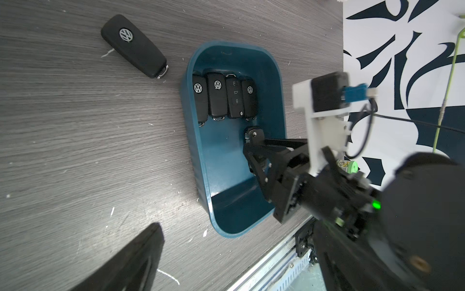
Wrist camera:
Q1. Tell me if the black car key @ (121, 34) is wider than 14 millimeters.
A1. yes

